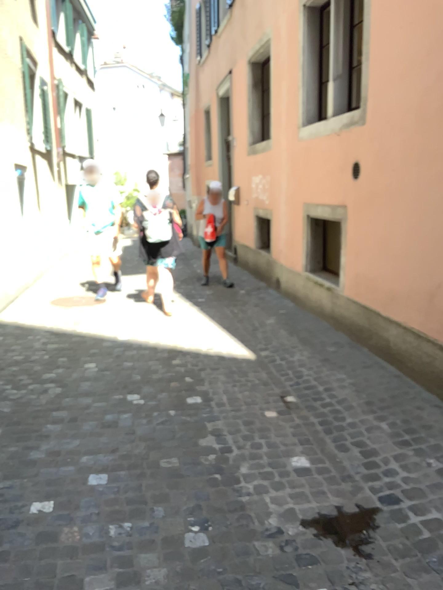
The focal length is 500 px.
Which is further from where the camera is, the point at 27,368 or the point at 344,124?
the point at 344,124

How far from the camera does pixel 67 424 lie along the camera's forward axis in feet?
9.75

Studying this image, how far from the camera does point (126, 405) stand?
327 centimetres

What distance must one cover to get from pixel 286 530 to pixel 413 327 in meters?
1.86

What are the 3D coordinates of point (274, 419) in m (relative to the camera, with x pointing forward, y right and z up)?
(3.11, 0.33, -0.79)

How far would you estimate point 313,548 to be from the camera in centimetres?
201

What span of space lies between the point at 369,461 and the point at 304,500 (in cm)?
49

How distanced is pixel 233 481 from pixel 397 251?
6.84ft

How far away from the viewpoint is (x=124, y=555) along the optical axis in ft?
6.29

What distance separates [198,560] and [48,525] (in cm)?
66

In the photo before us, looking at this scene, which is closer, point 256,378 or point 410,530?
point 410,530

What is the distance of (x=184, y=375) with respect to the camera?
3830 mm

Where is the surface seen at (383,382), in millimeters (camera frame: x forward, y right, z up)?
(3486, 1126, -627)

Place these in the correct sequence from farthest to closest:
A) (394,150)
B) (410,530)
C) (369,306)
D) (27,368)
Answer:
1. (369,306)
2. (27,368)
3. (394,150)
4. (410,530)

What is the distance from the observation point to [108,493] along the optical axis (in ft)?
7.54

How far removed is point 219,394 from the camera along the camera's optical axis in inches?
138

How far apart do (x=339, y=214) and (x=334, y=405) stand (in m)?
2.03

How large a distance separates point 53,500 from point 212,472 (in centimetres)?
76

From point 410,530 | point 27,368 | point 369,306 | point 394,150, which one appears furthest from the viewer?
point 369,306

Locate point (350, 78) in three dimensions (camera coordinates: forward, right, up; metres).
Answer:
(4.34, 1.12, 1.88)

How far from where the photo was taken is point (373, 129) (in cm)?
384

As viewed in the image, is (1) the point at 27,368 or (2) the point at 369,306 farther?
(2) the point at 369,306

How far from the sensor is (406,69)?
337 centimetres
